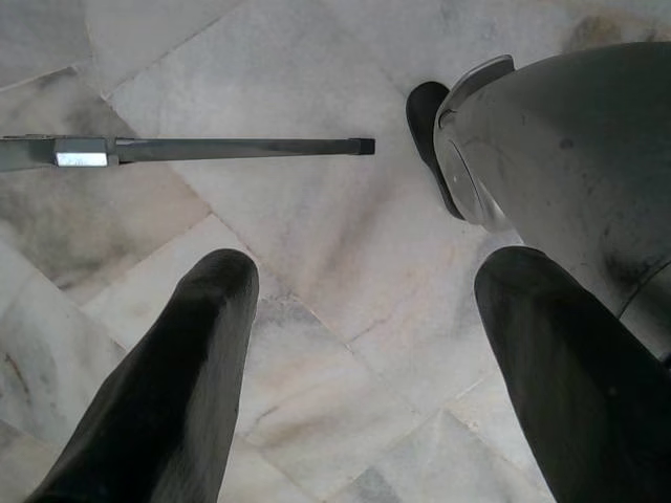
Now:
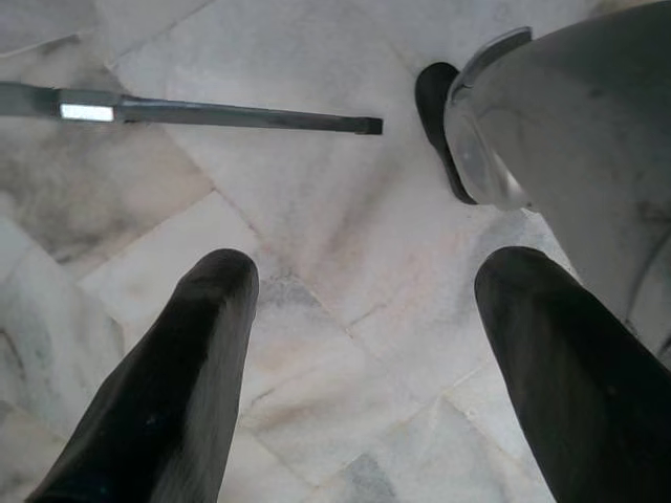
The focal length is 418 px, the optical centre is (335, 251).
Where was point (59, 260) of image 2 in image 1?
[61, 286]
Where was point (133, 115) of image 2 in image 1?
[127, 156]
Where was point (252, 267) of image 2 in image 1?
on the gripper
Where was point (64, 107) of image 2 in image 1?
[60, 155]
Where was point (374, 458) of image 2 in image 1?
[380, 472]
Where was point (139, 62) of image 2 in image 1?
[134, 91]
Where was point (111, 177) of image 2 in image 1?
[110, 204]
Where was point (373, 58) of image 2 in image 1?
[363, 79]
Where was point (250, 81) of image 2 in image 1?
[242, 106]
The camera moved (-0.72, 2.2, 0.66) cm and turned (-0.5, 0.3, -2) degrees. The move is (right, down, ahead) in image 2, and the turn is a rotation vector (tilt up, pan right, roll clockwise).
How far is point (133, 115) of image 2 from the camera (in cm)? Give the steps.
In image 1: (127, 156)
Lens distortion: small
With the camera's turn undone = (127, 156) rotated by (0.5, -0.3, 2) degrees = (127, 145)
Parallax in y = 145 - 115 = 30 px
Pixels from centre = 145 - 251 = -106 px
Depth = (focal length × move down - pixels from centre × move ahead) / parallax = (418 × 2.2 - (-106) × 0.66) / 30 = (919.6 - (-69.96)) / 30 = 989.56 / 30 = 33.0 cm
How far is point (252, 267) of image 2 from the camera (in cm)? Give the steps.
In image 1: it moves with the camera, so can't triangulate
Estimated depth ≈ 9.9 cm
